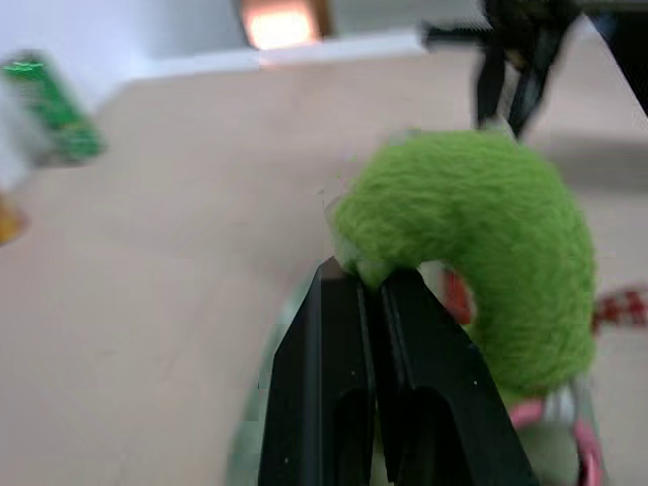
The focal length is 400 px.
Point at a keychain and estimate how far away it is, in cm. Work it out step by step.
Position in the image: (485, 233)
Edge pixels: (374, 155), (592, 337)
Size in the image = sqrt((592 - 374)^2 + (337 - 155)^2) = 284 px
Real size: about 5.5 cm
Distance from the camera = focal length * real size / size in the image = 400 * 5.5 / 284 = 7.7 cm
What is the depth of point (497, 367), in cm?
7.5
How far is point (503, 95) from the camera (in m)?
0.210
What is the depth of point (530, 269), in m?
0.071
